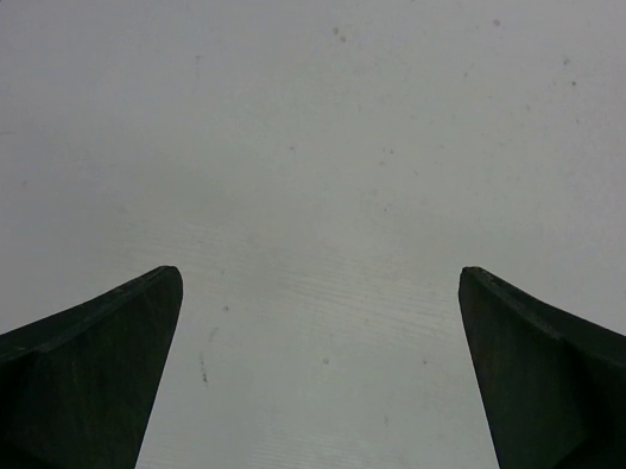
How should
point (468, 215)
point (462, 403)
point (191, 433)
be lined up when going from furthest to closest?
point (468, 215)
point (462, 403)
point (191, 433)

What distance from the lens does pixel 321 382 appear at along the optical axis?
0.382m

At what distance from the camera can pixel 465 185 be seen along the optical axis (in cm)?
44.8

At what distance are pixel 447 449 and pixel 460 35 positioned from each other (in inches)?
16.40

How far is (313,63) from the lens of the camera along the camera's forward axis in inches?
17.98

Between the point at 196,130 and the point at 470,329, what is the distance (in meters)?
0.344

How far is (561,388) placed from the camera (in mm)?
81

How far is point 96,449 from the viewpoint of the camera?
0.337 ft

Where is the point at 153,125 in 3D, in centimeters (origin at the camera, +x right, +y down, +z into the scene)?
(-14.1, -9.7, 41.6)

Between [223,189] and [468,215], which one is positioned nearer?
[223,189]

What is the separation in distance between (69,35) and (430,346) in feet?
1.406

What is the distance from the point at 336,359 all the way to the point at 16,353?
325mm

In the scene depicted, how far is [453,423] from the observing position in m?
0.389

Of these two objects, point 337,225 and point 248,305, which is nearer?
point 248,305

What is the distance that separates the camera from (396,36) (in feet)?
1.576

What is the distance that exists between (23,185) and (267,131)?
207 millimetres

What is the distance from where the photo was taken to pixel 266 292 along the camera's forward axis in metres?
0.393

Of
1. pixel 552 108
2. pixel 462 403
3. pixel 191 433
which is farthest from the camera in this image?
pixel 552 108

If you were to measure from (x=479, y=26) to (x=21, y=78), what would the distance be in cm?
45.8

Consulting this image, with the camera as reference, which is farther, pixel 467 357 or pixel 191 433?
pixel 467 357

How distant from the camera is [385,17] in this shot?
48.5 cm

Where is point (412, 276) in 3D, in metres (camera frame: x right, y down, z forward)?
(0.090, 0.037, 0.416)

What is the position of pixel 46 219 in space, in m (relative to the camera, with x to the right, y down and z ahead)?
(-0.214, -0.013, 0.383)
